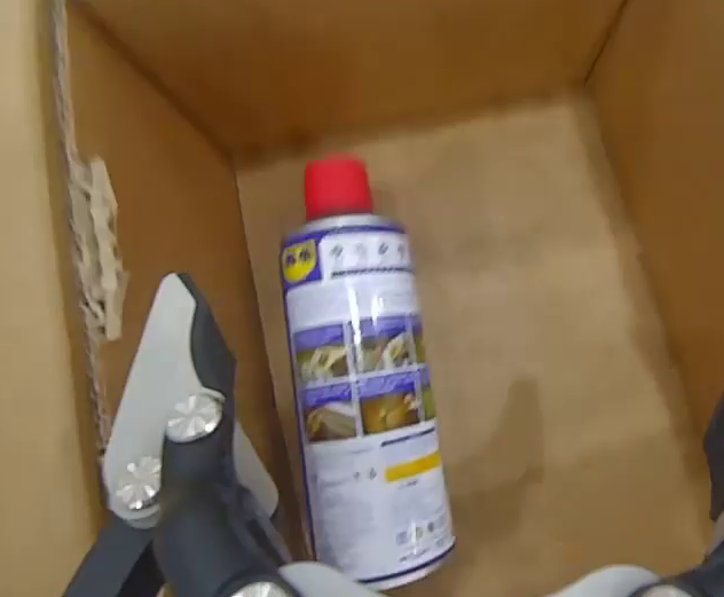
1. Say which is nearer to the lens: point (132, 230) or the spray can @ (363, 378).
Point (132, 230)
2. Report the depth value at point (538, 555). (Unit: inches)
11.1 in
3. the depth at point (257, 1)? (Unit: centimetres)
20.6 cm
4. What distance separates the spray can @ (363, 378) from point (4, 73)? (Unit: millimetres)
162 mm
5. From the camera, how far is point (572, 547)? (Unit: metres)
0.280 m
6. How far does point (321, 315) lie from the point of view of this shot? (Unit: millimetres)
248 mm
